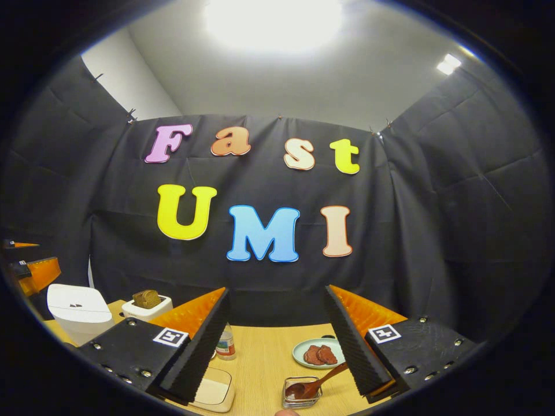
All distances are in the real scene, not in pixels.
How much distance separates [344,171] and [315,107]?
6.306ft

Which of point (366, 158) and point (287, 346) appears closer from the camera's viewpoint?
point (287, 346)

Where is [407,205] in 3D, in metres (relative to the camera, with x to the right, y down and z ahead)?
(0.747, -0.017, 0.876)

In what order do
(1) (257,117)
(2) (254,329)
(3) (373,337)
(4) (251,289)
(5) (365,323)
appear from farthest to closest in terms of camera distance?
(1) (257,117)
(4) (251,289)
(2) (254,329)
(5) (365,323)
(3) (373,337)

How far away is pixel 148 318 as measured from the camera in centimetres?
36.6

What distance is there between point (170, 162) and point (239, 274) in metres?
0.783

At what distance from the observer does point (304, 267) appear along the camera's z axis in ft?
2.804

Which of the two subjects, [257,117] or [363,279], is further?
[257,117]

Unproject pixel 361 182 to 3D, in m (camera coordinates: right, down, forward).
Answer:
(0.519, -0.177, 1.057)

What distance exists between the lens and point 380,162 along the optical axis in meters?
1.131

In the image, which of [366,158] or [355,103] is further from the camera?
[355,103]

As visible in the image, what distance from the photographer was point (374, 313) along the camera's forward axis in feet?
0.285

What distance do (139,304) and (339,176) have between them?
1207 mm

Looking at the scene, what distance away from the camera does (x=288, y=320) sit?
2.461ft

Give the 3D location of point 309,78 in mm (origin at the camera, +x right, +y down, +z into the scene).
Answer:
(417, -1913, 1836)

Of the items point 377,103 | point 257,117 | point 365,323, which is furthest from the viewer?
point 377,103

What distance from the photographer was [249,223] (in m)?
0.897

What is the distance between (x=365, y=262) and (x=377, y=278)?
0.420ft

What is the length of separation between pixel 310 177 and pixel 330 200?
18.9cm

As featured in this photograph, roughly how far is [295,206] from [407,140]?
922 millimetres

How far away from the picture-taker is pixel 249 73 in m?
1.809

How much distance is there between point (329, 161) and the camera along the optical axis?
1.087 meters

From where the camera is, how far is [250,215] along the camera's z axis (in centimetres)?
90.9
